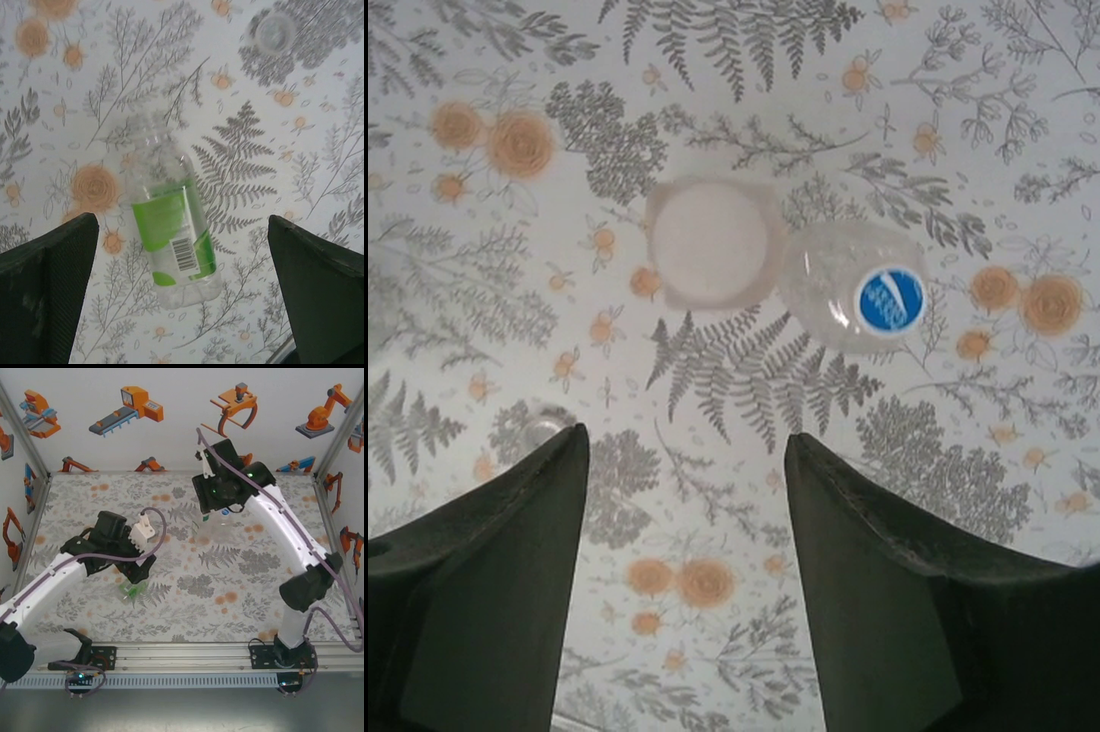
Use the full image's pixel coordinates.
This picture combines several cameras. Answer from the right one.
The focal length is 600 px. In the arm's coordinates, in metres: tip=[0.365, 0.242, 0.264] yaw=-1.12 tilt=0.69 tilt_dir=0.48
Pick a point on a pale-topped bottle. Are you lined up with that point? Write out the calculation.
Pale-topped bottle: at (713, 243)
Going straight down, the gripper lands at: (700, 323)
Offset right in the picture ≈ 0.008 m
Offset up in the picture ≈ 0.053 m
Picture right, in the arm's axes = (cos(yaw), sin(yaw)) = (cos(-1.12), sin(-1.12)) = (0.436, -0.900)
Picture up, in the arm's axes = (-sin(yaw), cos(yaw)) = (0.900, 0.436)
Move = offset right × picture right + offset up × picture up = 0.008 × (0.436, -0.900) + 0.053 × (0.900, 0.436) = (0.051, 0.016) m
Target = tip + move = (0.365, 0.242) + (0.051, 0.016) = (0.416, 0.258) m
Length of the move = √(0.051² + 0.016²) = 0.053 m
Lined up (within 0.02 m)? 0.053 ≥ 0.02, so no
